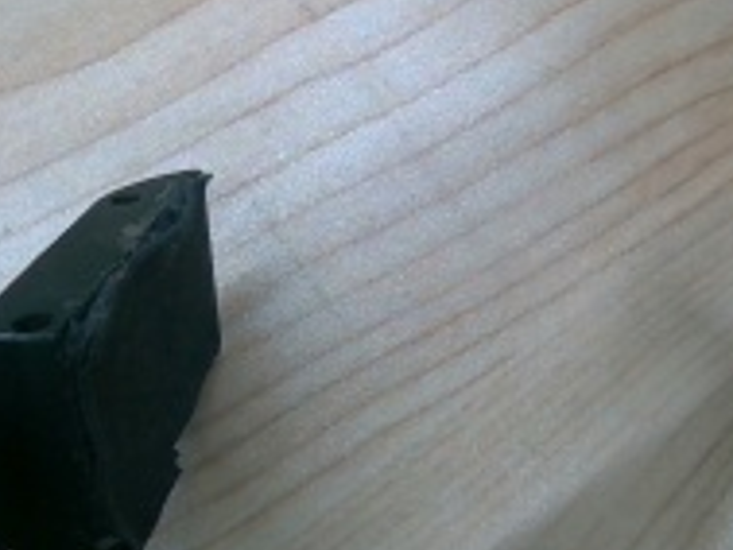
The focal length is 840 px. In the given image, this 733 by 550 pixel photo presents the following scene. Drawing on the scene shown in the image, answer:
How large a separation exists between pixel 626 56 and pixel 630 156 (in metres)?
0.016

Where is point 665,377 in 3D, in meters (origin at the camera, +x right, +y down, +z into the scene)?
(0.037, 0.013, 0.102)

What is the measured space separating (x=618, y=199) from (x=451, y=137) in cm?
2.4

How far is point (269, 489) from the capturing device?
0.099 meters

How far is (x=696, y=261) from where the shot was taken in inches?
4.21

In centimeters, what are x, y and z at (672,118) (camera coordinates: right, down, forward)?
(4.3, -2.2, 11.4)

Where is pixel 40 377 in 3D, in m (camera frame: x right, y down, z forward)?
(-0.023, 0.007, 0.063)

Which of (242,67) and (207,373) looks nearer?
(207,373)

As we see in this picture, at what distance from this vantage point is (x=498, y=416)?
3.97 inches

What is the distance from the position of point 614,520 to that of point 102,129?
0.082 meters

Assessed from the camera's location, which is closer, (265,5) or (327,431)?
(327,431)

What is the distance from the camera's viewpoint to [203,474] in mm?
99

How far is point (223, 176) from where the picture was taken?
4.43 inches

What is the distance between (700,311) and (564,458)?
26mm

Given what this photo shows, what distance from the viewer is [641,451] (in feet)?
0.324

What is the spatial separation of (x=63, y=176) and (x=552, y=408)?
0.228ft

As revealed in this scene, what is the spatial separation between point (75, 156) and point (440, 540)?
0.068 metres

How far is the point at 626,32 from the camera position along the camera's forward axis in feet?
0.392

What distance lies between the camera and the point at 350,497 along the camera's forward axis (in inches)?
3.86

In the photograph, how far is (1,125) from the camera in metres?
0.116
